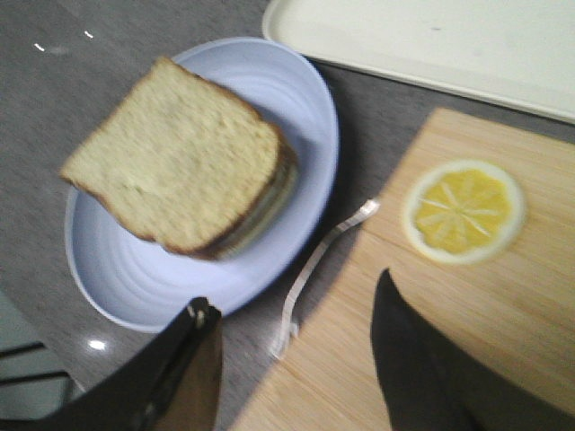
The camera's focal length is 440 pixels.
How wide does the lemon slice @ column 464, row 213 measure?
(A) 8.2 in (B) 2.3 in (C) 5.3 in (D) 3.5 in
B
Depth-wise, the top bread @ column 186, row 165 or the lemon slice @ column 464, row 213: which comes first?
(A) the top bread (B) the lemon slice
B
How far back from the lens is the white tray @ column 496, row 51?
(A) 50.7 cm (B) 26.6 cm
B
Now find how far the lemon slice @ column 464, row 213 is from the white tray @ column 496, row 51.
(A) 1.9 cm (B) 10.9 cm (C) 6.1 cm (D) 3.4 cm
B
